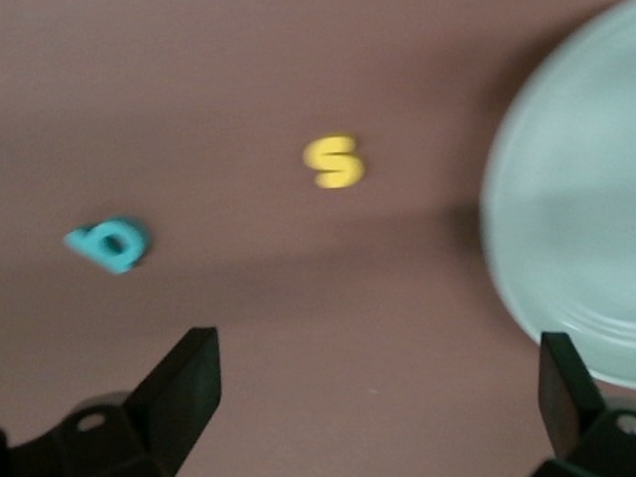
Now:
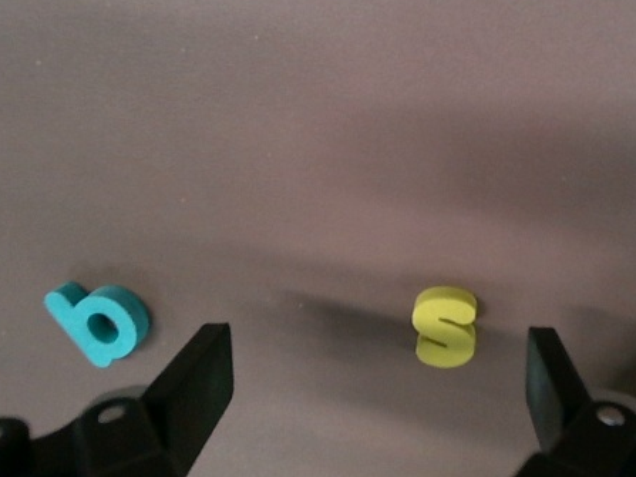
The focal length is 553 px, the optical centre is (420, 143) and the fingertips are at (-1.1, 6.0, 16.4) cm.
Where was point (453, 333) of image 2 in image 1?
[339, 161]
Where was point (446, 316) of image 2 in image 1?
[330, 150]
